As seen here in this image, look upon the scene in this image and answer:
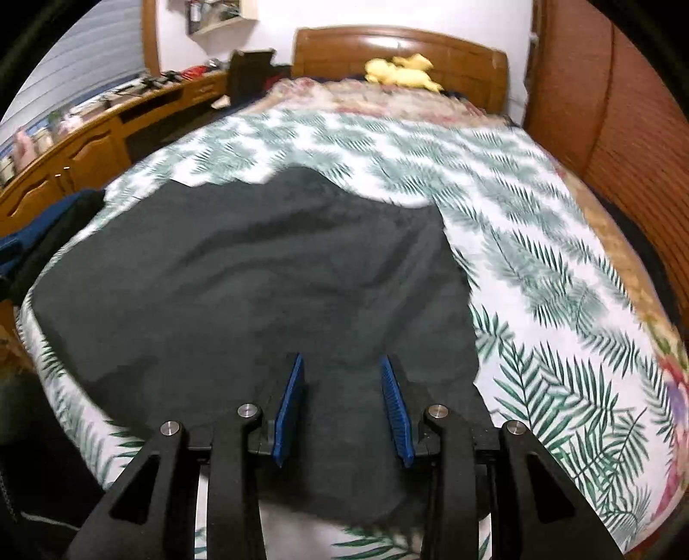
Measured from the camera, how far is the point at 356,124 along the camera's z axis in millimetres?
770

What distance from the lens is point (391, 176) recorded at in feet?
1.655

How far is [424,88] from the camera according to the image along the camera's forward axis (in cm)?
113.0

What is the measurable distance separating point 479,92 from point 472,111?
290 millimetres

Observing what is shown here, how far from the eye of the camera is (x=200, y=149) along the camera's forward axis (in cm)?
64.8

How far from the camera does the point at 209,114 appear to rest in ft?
3.943

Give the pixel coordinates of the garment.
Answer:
[241, 276]

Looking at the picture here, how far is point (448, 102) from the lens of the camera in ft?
3.582

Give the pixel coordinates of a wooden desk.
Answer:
(86, 142)

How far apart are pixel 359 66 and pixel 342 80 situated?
6.95 inches

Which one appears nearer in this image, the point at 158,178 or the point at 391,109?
the point at 158,178

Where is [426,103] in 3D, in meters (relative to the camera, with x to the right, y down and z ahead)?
(0.436, -0.986, 1.067)

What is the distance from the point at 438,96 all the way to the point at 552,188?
105.2 centimetres

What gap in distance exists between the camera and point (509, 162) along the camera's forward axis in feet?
1.857

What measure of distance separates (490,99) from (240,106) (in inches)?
59.15

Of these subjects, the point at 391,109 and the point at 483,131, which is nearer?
the point at 483,131

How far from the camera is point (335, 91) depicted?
1.134m

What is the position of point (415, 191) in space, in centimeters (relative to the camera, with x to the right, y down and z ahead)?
(13.9, -19.3, 46.4)

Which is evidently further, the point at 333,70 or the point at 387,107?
the point at 333,70
